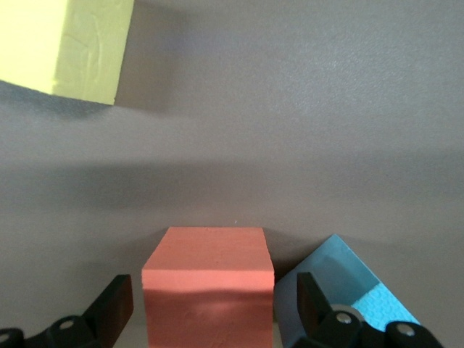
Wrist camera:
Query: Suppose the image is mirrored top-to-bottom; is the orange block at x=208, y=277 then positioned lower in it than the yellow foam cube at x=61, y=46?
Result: no
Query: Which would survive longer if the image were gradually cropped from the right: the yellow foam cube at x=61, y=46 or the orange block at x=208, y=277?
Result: the yellow foam cube
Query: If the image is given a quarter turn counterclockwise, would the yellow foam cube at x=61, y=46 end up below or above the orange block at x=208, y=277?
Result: below
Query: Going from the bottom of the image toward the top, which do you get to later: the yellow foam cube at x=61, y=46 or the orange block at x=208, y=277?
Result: the yellow foam cube
